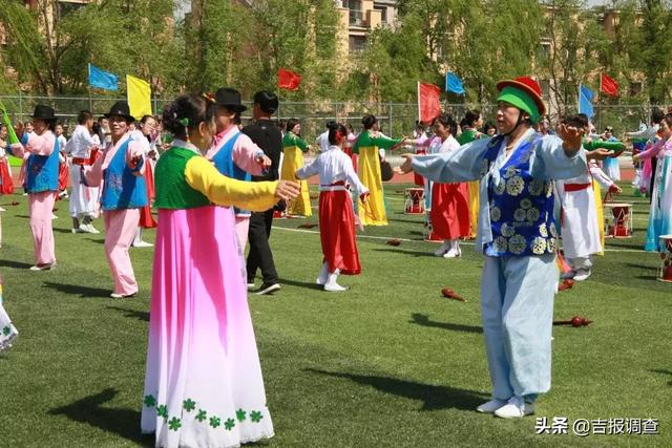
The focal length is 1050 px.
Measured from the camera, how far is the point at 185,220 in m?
5.90

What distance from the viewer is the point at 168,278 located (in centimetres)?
589

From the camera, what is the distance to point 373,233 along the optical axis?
17.8m

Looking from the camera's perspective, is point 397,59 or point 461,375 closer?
point 461,375

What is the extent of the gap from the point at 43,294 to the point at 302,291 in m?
2.78

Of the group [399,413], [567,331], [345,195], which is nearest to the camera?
[399,413]

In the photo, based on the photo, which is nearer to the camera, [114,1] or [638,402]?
[638,402]

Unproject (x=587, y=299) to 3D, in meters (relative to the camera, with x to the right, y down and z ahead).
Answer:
(2.61, 0.79, 10.91)

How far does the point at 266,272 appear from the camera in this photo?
11133 mm

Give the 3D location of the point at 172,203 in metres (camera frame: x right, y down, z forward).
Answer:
(-0.92, -0.12, 5.91)

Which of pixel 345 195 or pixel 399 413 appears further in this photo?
pixel 345 195

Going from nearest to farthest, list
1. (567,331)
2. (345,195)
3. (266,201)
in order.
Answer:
1. (266,201)
2. (567,331)
3. (345,195)

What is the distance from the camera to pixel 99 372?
766 centimetres

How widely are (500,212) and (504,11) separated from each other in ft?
167

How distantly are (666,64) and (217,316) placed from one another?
55947 mm

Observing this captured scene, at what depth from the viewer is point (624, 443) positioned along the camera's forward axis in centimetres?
599

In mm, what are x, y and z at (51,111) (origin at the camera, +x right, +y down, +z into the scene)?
(-3640, -1440, 13445)

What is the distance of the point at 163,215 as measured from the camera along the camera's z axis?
598 cm

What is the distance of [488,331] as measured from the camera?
6.62 m

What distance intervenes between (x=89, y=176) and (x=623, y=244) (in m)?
8.49

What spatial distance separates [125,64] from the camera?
1859 inches

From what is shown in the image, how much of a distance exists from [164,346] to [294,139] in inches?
600

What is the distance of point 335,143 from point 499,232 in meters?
5.40
